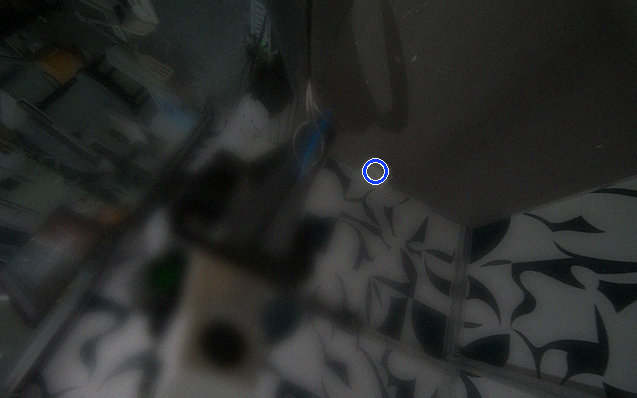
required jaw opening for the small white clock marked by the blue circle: 95 millimeters
